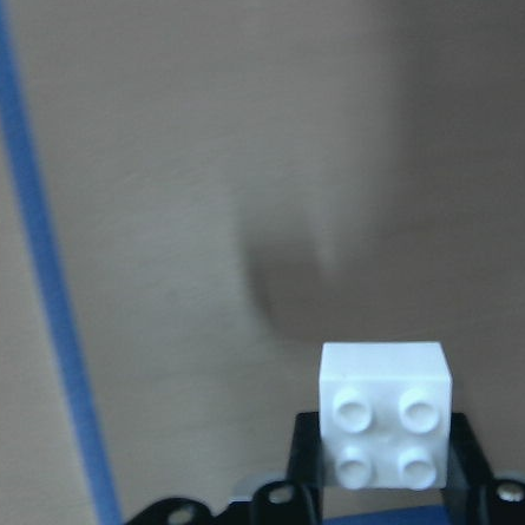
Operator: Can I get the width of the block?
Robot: 3.3 centimeters.
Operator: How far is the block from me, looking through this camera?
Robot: 13.9 centimeters.
